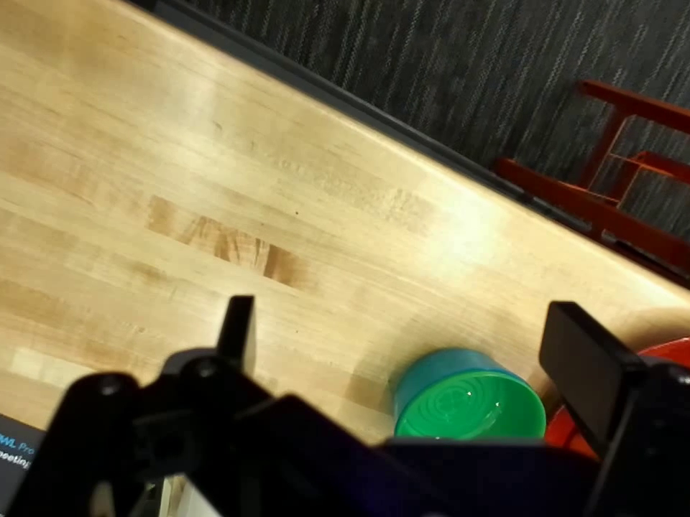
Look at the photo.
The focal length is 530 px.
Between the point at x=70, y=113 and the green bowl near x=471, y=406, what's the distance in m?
0.388
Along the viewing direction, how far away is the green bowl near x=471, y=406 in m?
0.466
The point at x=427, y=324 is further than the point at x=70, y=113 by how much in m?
0.105
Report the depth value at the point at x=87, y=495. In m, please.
0.076
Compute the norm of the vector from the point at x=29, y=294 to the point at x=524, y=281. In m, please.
0.381
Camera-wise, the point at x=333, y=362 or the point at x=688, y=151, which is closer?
point at x=333, y=362
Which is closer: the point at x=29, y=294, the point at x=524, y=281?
point at x=29, y=294
